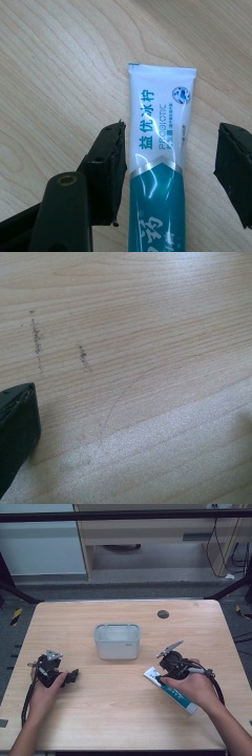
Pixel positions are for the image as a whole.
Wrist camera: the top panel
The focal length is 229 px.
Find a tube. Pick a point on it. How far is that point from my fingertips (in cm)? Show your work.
Where the fingertips would meet: at (170, 139), depth ≈ 11.2 cm
Tube: at (157, 136), depth ≈ 13.6 cm
Forward = object depth - fingertip depth = 13.6 - 11.2 = 2.4 cm
Right of the fingertips ≈ -0.5 cm
Down from the fingertips ≈ 0.0 cm
Total distance = √(forward² + right² + down²) = √(2.4² + (-0.5)² + 0.0²) = 2.5 cm
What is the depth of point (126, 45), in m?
0.166
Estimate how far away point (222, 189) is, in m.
0.149
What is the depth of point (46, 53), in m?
0.164
